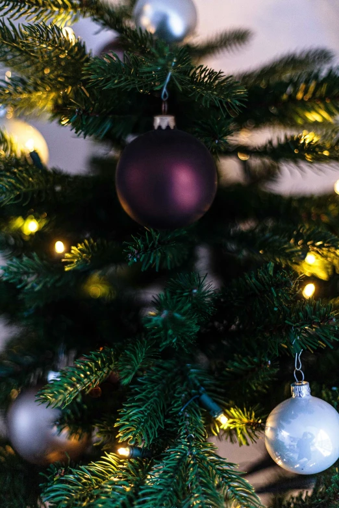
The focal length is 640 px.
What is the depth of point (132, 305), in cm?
47.2
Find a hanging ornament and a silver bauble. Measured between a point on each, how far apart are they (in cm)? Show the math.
Hanging ornament: at (165, 177), depth ≈ 36.5 cm
Silver bauble: at (39, 432), depth ≈ 41.7 cm
Offset across the image ≈ 18.1 cm
Depth offset = 41.7 - 36.5 = 5.2 cm
Distance = sqrt(offset across the image^2 + depth offset^2) = sqrt(18.1^2 + 5.2^2) = 18.8 cm
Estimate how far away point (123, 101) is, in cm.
42.8
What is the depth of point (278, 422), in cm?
36.4
